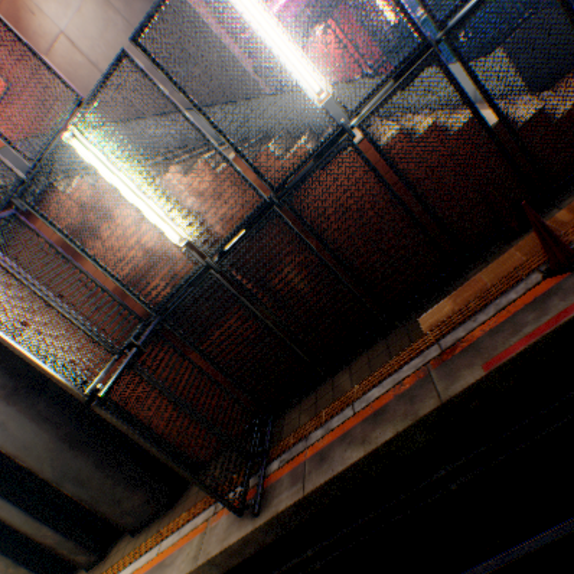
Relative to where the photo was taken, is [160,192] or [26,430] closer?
[160,192]

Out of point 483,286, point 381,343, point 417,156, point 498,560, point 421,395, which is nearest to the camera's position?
point 498,560

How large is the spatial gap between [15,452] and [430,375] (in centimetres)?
702

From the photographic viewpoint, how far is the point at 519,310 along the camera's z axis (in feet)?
16.1

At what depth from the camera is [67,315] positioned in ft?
19.6

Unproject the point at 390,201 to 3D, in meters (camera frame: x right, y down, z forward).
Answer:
(1.36, -1.08, 6.16)

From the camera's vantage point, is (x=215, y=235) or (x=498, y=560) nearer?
(x=498, y=560)

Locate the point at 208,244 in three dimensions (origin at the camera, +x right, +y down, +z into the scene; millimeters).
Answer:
(-1119, -567, 6828)

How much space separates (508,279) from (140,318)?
17.0 feet

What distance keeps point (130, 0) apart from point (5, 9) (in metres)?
3.46

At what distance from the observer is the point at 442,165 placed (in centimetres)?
596

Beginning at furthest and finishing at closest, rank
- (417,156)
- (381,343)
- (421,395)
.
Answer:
(381,343)
(417,156)
(421,395)

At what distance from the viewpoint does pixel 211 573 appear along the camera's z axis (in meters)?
5.89

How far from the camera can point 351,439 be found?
5430 millimetres

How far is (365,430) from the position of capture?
5339mm

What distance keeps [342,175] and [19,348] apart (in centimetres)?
430

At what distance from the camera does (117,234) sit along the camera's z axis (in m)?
6.87

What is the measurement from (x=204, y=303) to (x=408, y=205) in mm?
3318

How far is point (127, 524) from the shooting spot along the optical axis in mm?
8199

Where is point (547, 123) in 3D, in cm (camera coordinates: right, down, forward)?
(313, -192, 571)

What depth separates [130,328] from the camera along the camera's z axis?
7398 millimetres

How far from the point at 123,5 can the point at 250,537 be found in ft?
45.2

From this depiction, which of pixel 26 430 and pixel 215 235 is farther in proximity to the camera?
pixel 26 430
